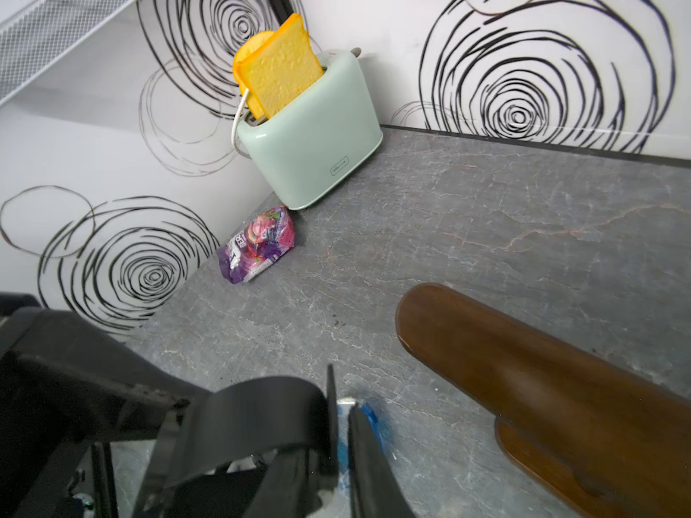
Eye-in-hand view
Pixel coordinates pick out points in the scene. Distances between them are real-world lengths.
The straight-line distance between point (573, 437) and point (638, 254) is 26.4 cm.
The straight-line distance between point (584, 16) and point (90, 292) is 84.0 cm.
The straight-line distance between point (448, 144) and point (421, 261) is 22.4 cm.
